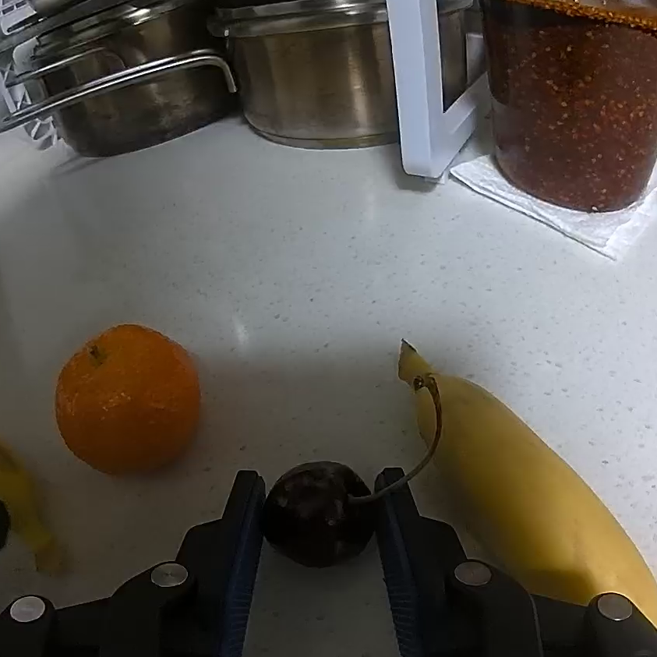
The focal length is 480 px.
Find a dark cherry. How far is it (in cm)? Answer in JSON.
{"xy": [319, 513], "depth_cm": 10.6}
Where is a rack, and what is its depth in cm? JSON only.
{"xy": [421, 16], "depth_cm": 14.5}
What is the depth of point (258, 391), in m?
0.162
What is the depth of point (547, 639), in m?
0.064
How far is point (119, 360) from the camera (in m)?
0.129
